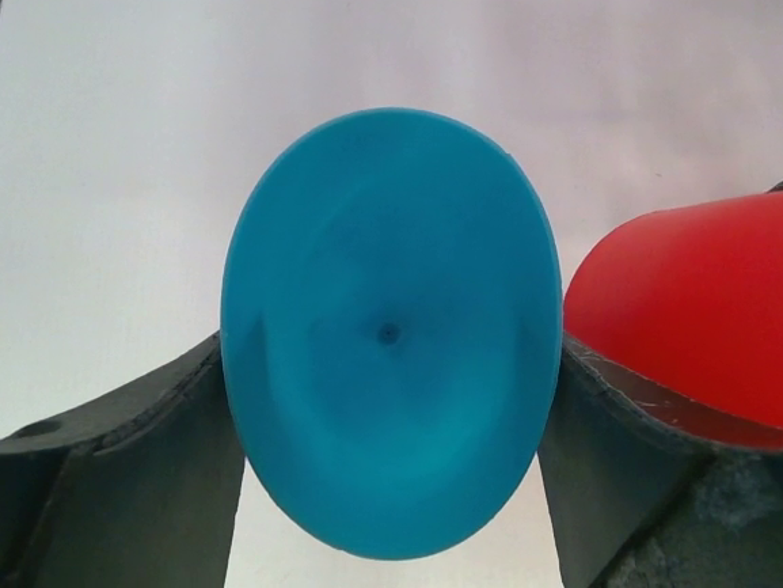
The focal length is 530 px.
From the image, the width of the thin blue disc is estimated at 7.1 centimeters.
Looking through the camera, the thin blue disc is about 13.4 centimeters away.
